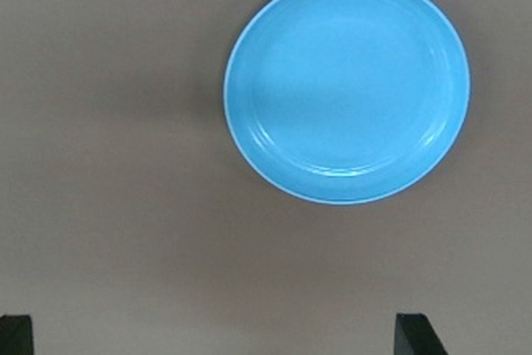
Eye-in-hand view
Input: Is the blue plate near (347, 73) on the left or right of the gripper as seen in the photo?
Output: Right
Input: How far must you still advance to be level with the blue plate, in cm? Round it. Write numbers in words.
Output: Thirty-five centimetres
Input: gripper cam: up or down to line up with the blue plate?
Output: Up
